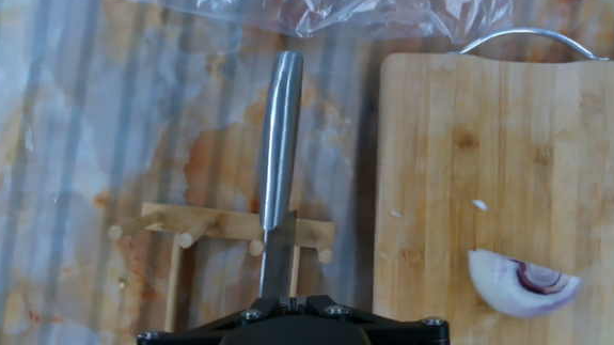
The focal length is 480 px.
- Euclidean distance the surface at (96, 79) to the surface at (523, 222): 37.1 cm.
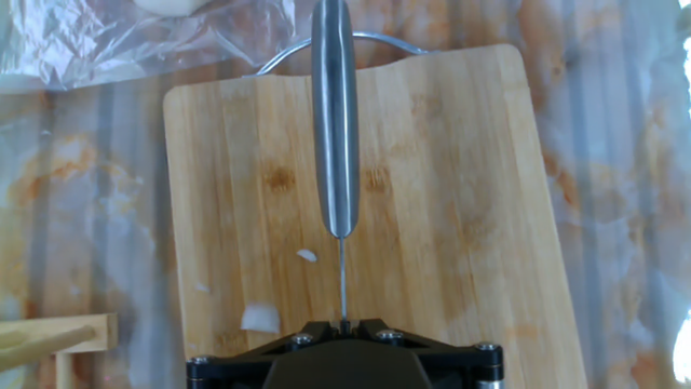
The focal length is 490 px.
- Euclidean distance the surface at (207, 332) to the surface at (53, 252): 12.0 cm.
